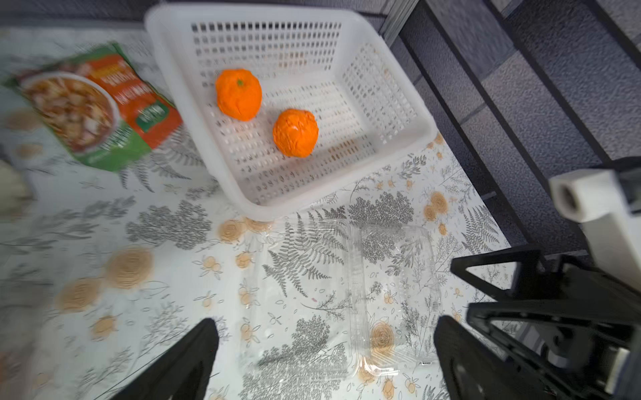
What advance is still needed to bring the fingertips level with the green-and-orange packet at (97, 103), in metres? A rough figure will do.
0.23
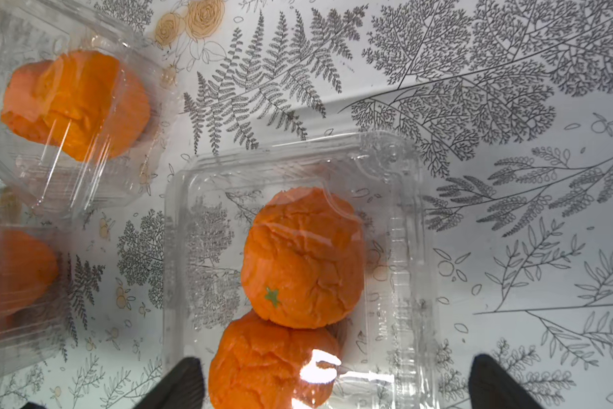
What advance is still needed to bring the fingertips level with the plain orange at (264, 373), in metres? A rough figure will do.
0.04
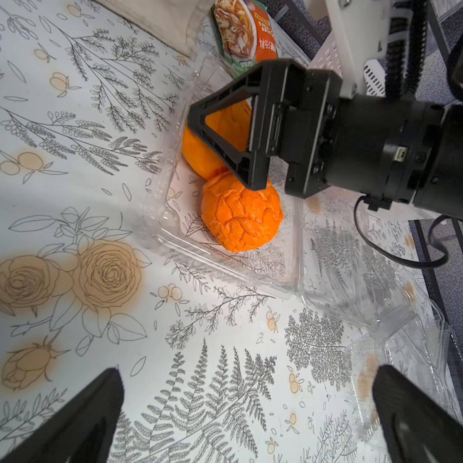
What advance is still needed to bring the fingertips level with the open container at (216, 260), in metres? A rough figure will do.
0.13
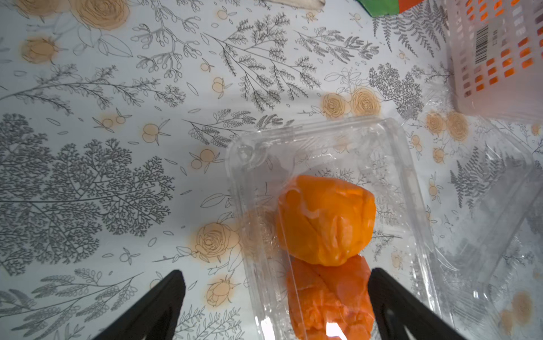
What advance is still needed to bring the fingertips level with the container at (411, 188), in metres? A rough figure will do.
0.13
